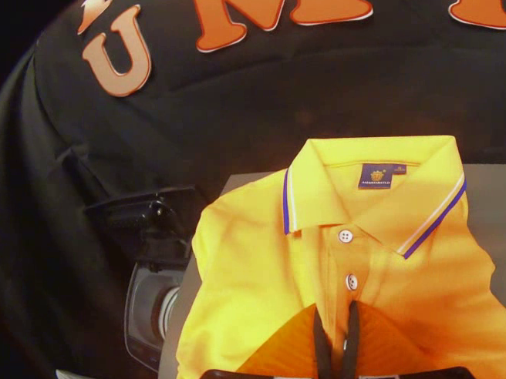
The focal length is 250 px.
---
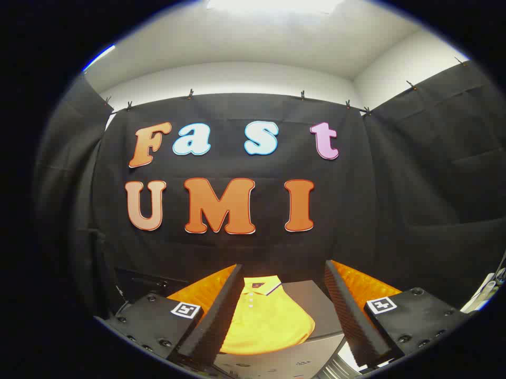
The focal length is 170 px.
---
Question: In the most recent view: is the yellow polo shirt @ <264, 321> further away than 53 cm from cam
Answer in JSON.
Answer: {"answer": false}

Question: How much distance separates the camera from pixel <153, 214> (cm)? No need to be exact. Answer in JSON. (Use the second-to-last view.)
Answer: {"answer_cm": 39}

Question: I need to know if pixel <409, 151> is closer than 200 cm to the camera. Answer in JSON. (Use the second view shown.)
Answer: {"answer": true}

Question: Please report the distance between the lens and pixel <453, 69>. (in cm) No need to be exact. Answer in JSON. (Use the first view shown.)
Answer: {"answer_cm": 37}

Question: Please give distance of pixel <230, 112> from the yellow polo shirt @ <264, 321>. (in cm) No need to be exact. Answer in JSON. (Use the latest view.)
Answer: {"answer_cm": 126}

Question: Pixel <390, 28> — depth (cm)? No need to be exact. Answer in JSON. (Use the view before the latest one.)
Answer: {"answer_cm": 36}

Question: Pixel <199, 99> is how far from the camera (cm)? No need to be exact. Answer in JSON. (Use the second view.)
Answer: {"answer_cm": 111}

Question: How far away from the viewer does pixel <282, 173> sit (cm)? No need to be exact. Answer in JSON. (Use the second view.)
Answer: {"answer_cm": 97}

